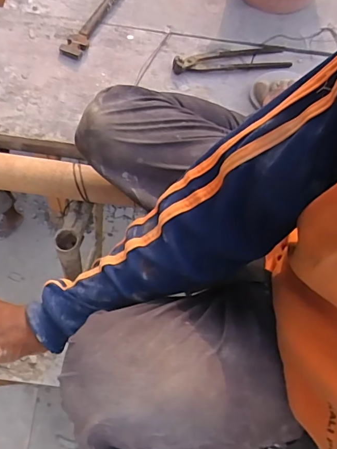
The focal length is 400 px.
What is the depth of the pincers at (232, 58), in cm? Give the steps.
Edge pixels: (172, 68), (290, 62)
True size ≈ 23.9 cm
Size in pixels = √((290 - 172)² + (68 - 62)²) = 118 px
Distance = focal length · true size / size in pixels = 400 · 23.9 / 118 = 81.0 cm
